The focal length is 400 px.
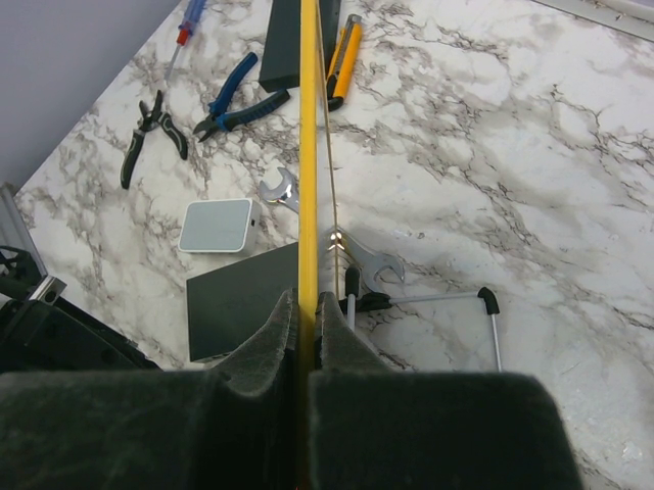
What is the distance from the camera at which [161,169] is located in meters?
0.602

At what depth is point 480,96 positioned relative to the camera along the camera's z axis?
1.433 feet

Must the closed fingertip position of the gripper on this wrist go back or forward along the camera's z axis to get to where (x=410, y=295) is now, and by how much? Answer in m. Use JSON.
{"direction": "forward", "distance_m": 0.252}

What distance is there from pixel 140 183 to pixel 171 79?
0.190 m

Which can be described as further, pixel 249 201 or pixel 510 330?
pixel 249 201

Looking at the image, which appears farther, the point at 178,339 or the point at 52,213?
the point at 52,213

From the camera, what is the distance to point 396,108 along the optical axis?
473mm

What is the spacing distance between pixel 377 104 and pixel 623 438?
1.331ft

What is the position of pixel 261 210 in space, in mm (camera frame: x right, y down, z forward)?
(-87, -47, 506)

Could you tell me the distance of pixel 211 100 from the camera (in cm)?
60.6

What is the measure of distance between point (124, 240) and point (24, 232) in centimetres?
25.8

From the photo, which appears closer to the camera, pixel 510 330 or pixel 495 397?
pixel 495 397

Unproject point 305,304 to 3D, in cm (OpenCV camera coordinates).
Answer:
(-0.8, 1.8, 12.4)

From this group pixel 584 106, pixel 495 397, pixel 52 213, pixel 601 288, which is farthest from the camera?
pixel 52 213

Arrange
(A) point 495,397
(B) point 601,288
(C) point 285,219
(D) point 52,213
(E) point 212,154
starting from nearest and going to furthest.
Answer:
(A) point 495,397
(B) point 601,288
(C) point 285,219
(E) point 212,154
(D) point 52,213

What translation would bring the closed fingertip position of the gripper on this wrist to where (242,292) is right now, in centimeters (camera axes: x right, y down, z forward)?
(-9.3, 3.1, 30.1)

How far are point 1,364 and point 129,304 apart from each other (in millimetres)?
373

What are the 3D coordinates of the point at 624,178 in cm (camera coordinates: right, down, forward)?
(26.7, -6.3, 35.8)

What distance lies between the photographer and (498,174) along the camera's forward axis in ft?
1.324

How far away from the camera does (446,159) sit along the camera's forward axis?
430 mm

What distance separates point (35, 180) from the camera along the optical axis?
732 millimetres

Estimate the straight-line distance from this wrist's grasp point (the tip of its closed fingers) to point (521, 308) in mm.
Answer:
277

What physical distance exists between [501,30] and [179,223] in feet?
1.540

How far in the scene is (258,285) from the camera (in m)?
0.445

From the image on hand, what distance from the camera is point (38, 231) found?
68.0 cm

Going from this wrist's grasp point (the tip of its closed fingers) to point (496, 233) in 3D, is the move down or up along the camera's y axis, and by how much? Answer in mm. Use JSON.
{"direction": "up", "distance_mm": 34}

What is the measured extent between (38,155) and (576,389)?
935mm
